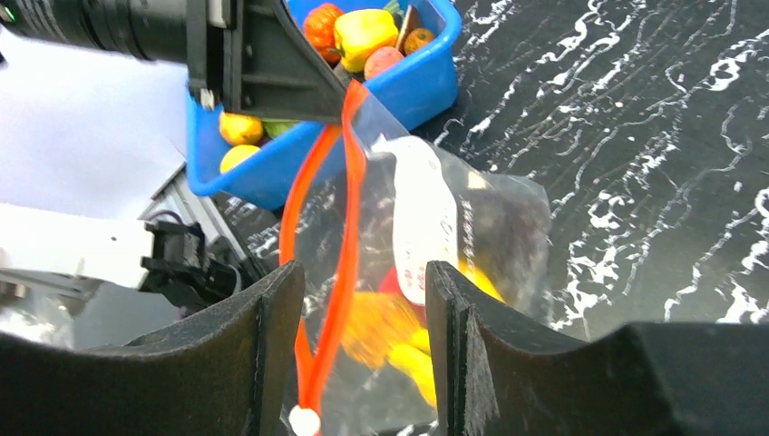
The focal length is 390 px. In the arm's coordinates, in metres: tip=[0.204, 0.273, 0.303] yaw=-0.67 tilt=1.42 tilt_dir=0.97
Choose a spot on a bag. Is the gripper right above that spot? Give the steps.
Bag: pixel (399, 185)
Where the gripper would land: (502, 375)
Gap right in the image ~ -0.007 m
Gap up in the image ~ 0.078 m
Image right, in the arm's axes = (cos(yaw), sin(yaw)) = (cos(-0.67), sin(-0.67)) = (0.784, -0.621)
Image up, in the arm's axes = (-sin(yaw), cos(yaw)) = (0.621, 0.784)
Move = gap right * image right + gap up * image up = -0.007 * (0.784, -0.621) + 0.078 * (0.621, 0.784) = (0.043, 0.065) m
Goal = tip + move = (0.204, 0.273) + (0.043, 0.065) = (0.247, 0.338) m
Distance to move = sqrt(0.043**2 + 0.065**2) = 0.078 m
Lined up (within 0.02 m)? 0.078 >= 0.02, so no
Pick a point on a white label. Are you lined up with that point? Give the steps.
White label: pixel (425, 204)
Where the gripper would land: (502, 375)
Gap right in the image ~ 0.005 m (measured in the arm's xy plane; from this camera angle, the point appears left of the landing spot)
Gap up in the image ~ 0.066 m
Image right, in the arm's axes = (cos(yaw), sin(yaw)) = (cos(-0.67), sin(-0.67)) = (0.784, -0.621)
Image up, in the arm's axes = (-sin(yaw), cos(yaw)) = (0.621, 0.784)
Move = gap right * image right + gap up * image up = 0.005 * (0.784, -0.621) + 0.066 * (0.621, 0.784) = (0.045, 0.049) m
Goal = tip + move = (0.204, 0.273) + (0.045, 0.049) = (0.249, 0.322) m
Distance to move = sqrt(0.045**2 + 0.049**2) = 0.067 m
Lined up (within 0.02 m)? 0.067 >= 0.02, so no
